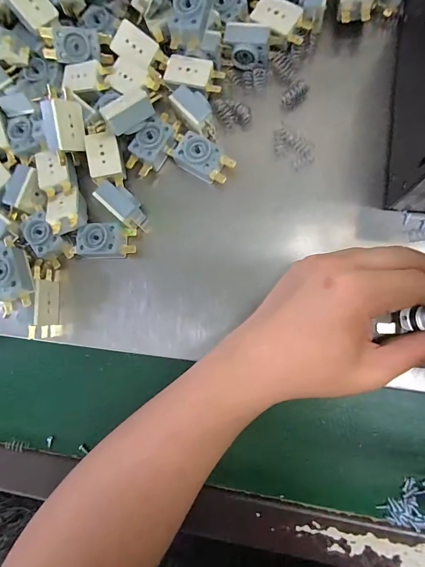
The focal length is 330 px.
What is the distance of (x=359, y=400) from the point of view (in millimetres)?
256

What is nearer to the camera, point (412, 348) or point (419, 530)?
point (412, 348)

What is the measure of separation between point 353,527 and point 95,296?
0.911ft

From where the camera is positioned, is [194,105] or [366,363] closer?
[366,363]

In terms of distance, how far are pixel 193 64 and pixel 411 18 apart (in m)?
0.183

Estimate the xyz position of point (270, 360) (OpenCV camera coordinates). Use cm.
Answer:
(3.5, 4.6, 19.5)

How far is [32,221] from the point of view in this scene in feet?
0.913

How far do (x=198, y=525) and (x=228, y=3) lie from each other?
43.1cm

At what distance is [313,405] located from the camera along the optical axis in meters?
0.266

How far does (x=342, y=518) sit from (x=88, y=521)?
189 mm

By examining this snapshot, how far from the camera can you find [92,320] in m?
0.285

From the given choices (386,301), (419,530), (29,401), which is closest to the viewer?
(386,301)

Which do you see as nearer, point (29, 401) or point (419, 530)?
point (419, 530)

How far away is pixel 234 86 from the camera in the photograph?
0.285m

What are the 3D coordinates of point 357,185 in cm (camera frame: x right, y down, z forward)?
(13.7, -9.3, 30.8)

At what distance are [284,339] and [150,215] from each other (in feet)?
0.516

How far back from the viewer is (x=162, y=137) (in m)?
0.272

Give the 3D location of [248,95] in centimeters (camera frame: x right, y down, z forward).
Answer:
(3.2, -16.5, 28.6)

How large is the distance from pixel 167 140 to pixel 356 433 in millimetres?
285

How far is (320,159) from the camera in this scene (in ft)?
0.991

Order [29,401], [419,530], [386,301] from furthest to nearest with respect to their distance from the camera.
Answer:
[29,401] > [419,530] > [386,301]

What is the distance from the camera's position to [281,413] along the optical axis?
0.902ft

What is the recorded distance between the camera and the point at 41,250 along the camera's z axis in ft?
0.896
